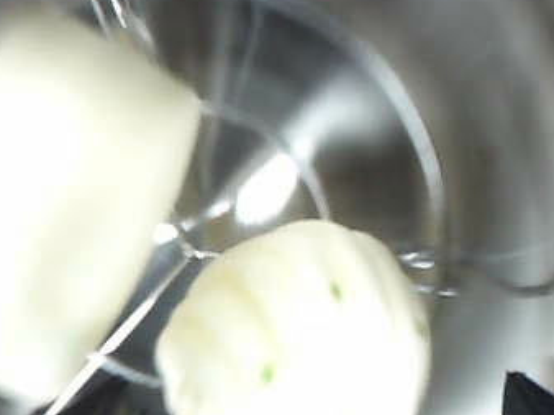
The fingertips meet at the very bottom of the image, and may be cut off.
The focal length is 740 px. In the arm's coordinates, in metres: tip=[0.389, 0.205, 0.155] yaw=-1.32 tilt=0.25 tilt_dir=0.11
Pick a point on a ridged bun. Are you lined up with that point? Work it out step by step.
Ridged bun: at (294, 364)
Where the gripper would land: (320, 388)
Gap right in the image ≈ -0.005 m
Gap up in the image ≈ 0.003 m
Image right, in the arm's axes = (cos(yaw), sin(yaw)) = (cos(-1.32), sin(-1.32)) = (0.248, -0.969)
Image up, in the arm's axes = (-sin(yaw), cos(yaw)) = (0.969, 0.248)
Move = gap right * image right + gap up * image up = -0.005 * (0.248, -0.969) + 0.003 * (0.969, 0.248) = (0.002, 0.006) m
Goal = tip + move = (0.389, 0.205) + (0.002, 0.006) = (0.391, 0.211) m
Distance to move = sqrt(0.002^2 + 0.006^2) = 0.006 m
Lined up (within 0.02 m)? 0.006 < 0.02, so yes
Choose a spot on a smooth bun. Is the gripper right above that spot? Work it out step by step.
Smooth bun: at (25, 199)
Where the gripper would land: (320, 388)
Gap right in the image ≈ -0.046 m
Gap up in the image ≈ 0.033 m
Image right, in the arm's axes = (cos(yaw), sin(yaw)) = (cos(-1.32), sin(-1.32)) = (0.248, -0.969)
Image up, in the arm's axes = (-sin(yaw), cos(yaw)) = (0.969, 0.248)
Move = gap right * image right + gap up * image up = -0.046 * (0.248, -0.969) + 0.033 * (0.969, 0.248) = (0.021, 0.053) m
Goal = tip + move = (0.389, 0.205) + (0.021, 0.053) = (0.410, 0.258) m
Distance to move = sqrt(0.021^2 + 0.053^2) = 0.057 m
Lined up (within 0.02 m)? 0.057 >= 0.02, so no
